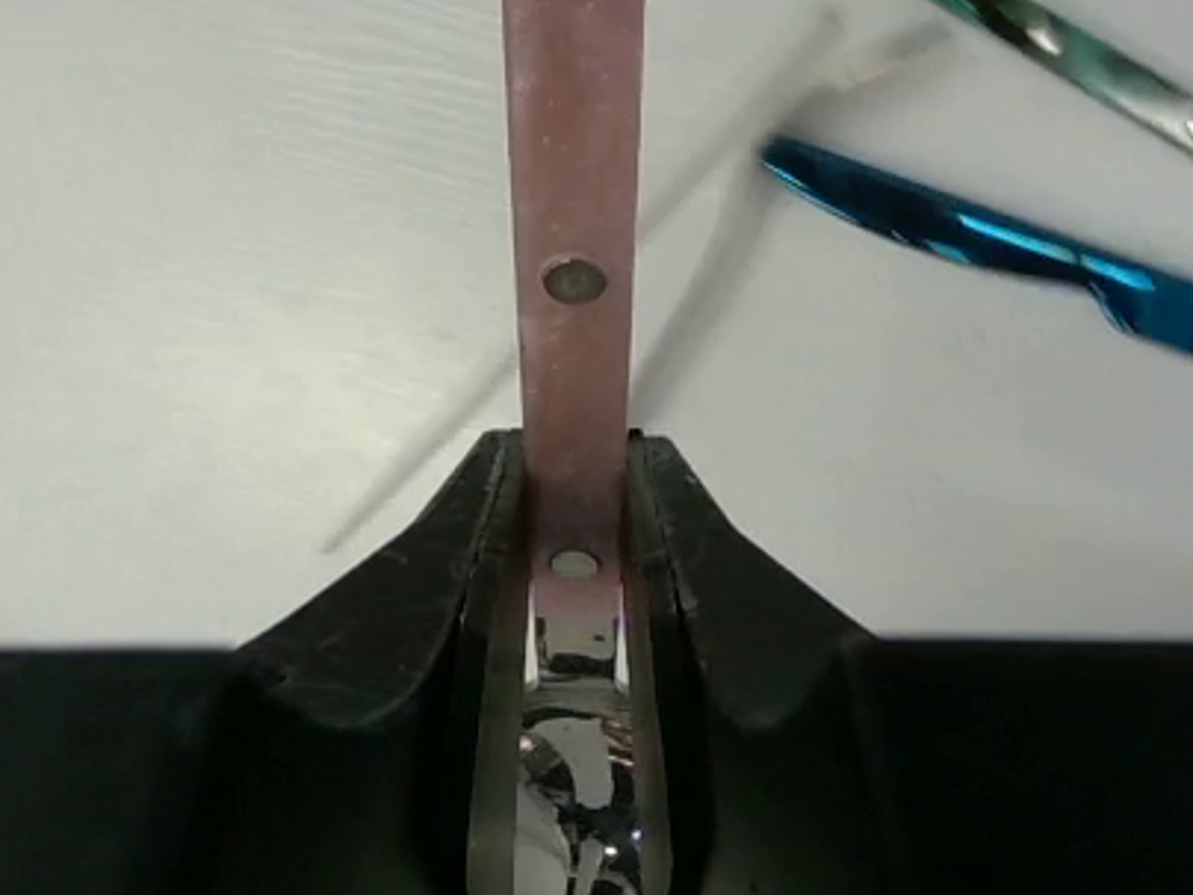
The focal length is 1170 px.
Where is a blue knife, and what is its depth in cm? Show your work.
Location: (1176, 302)
Edges: (1131, 334), (1154, 267)
Size in the image = sqrt((1154 - 1131)**2 + (334 - 267)**2) = 71 px
True size ~ 1.8 cm
Distance = focal length * true size / size in the image = 1170 * 1.8 / 71 = 29.7 cm
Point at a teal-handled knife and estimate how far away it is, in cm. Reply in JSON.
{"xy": [1114, 93], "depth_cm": 28.0}
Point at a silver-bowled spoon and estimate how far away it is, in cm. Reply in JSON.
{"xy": [577, 60], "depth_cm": 9.7}
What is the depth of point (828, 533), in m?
0.33
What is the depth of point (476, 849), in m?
0.08
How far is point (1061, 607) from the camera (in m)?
0.31
